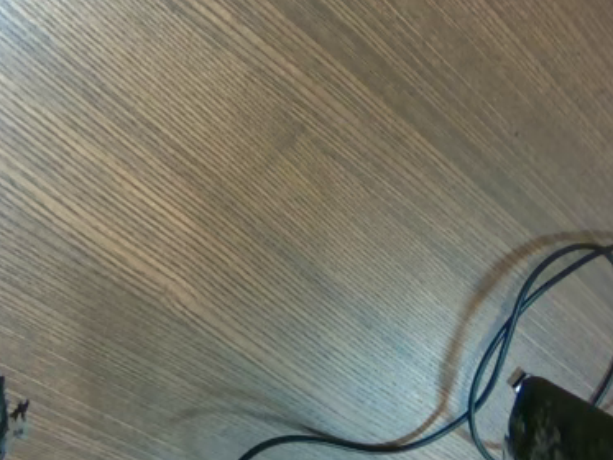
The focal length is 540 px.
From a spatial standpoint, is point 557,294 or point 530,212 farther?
point 557,294

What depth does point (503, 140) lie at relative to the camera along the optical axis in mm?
277

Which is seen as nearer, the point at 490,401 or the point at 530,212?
the point at 530,212

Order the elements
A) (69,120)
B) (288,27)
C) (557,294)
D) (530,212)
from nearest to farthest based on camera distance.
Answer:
(69,120), (288,27), (530,212), (557,294)

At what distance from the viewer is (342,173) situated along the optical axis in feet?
0.820

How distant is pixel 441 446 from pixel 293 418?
0.098 meters

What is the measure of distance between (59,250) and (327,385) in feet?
0.484

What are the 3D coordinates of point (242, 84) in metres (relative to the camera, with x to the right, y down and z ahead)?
(-0.027, -0.062, 0.223)

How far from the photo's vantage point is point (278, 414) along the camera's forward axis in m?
0.272

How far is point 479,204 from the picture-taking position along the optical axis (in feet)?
0.924

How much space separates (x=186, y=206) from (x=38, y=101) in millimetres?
72

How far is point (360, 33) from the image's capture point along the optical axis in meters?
0.235

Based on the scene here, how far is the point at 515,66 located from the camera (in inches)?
10.55

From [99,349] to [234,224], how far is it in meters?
0.081

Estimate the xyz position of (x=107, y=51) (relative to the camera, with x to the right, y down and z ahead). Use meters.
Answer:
(-0.078, -0.070, 0.200)

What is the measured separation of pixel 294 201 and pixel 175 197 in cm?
5.5

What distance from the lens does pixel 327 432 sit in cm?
28.6

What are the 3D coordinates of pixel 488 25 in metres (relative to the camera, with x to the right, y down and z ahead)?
(0.086, -0.098, 0.257)

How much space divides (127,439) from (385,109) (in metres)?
0.195

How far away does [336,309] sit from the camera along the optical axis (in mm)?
268

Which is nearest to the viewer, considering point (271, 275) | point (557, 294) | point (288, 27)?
point (288, 27)

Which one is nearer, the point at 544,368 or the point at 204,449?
the point at 204,449

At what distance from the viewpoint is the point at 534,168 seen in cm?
28.8
